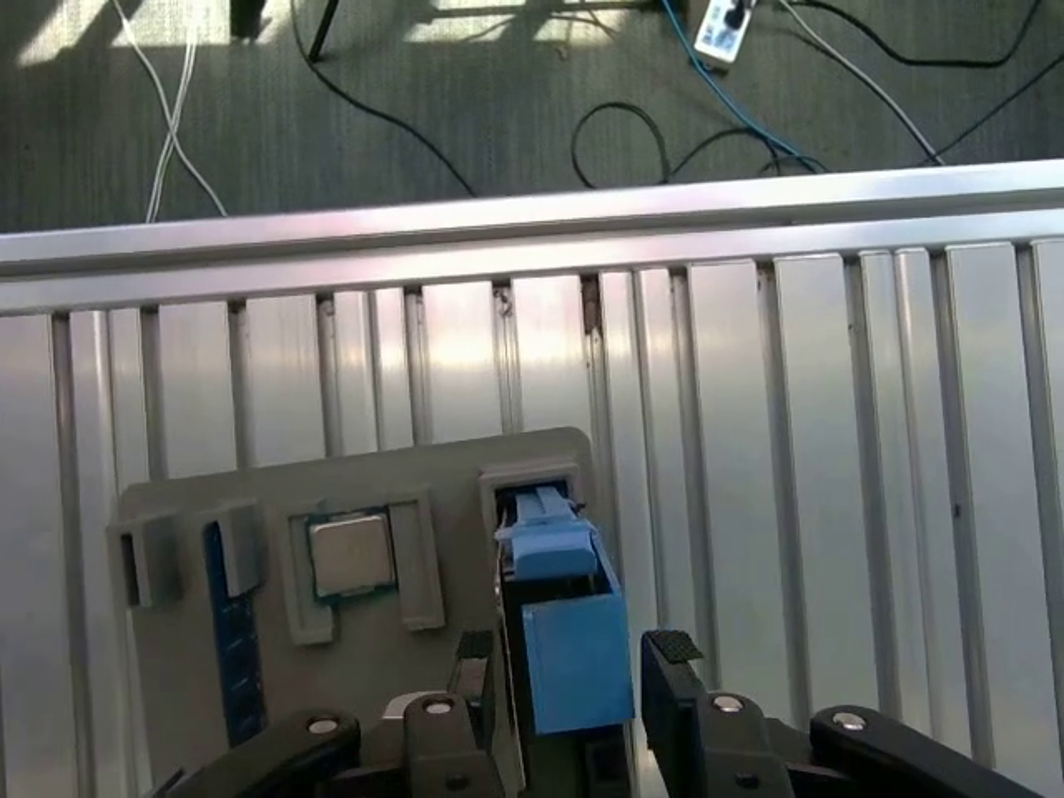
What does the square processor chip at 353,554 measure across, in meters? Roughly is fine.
0.03 m
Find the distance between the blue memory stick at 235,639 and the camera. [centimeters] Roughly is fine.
27 cm
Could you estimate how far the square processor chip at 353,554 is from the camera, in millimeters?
274 mm
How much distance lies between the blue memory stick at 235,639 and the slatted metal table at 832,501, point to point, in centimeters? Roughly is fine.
26 cm
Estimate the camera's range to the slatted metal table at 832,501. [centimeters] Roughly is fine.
30 cm
